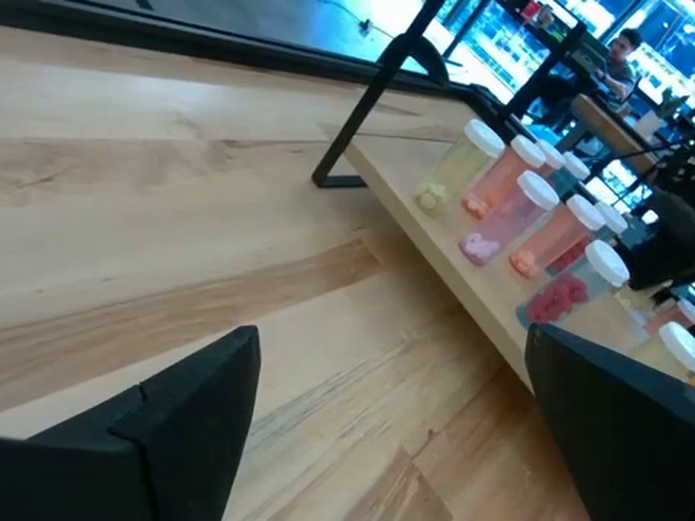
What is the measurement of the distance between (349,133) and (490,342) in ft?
0.572

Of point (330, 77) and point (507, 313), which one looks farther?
point (330, 77)

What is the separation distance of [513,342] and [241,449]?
209mm

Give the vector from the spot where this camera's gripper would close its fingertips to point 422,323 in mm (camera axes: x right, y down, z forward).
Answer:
(37, 21, 193)

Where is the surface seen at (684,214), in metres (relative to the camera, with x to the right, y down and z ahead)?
(0.301, -0.041, 0.414)

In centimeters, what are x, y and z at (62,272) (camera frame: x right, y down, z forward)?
(-11.8, 0.5, 19.4)

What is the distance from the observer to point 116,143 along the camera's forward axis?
258 mm

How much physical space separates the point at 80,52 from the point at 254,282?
187 mm

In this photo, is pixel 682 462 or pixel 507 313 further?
pixel 507 313

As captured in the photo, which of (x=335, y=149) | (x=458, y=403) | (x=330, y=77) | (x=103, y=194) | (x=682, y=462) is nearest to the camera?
(x=682, y=462)

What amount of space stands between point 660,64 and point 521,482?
3.734 metres

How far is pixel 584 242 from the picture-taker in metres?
0.330

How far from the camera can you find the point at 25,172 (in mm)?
214

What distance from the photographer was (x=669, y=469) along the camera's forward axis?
0.212 feet

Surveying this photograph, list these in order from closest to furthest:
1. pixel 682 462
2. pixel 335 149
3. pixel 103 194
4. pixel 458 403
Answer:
pixel 682 462
pixel 103 194
pixel 458 403
pixel 335 149

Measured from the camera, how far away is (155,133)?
0.280m

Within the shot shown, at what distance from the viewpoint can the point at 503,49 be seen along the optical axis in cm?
338.8

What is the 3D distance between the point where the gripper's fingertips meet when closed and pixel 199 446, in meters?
0.050

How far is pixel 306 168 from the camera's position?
1.138 feet

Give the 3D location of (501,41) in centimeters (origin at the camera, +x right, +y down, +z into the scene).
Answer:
(111.6, -158.7, 338.2)

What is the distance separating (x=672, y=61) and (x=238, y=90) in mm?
3667

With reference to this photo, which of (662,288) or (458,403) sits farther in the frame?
(662,288)

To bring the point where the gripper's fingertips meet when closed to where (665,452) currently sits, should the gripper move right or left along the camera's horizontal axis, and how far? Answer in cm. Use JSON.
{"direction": "right", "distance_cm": 3.4}

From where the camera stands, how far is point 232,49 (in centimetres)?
38.1

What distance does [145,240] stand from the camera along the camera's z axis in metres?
0.226

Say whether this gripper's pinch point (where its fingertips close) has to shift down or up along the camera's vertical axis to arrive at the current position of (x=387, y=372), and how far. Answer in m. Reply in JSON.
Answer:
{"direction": "down", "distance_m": 0.041}

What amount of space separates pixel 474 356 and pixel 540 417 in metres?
0.058
